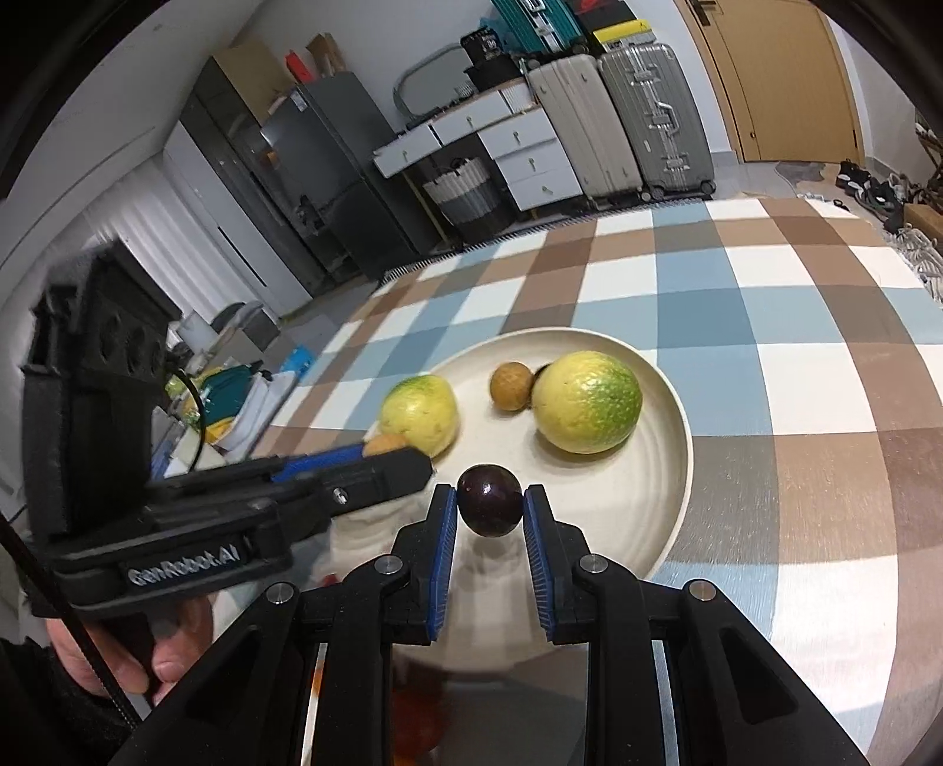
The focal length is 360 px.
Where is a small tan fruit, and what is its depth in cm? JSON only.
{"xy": [512, 381], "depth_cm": 21.0}
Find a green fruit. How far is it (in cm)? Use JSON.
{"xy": [587, 397], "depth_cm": 15.0}
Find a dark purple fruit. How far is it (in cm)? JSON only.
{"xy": [489, 490], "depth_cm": 11.7}
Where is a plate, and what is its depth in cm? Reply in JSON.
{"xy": [626, 495], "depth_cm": 15.4}
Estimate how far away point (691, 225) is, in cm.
28.4
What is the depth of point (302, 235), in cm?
230.1
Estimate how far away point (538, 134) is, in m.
1.28
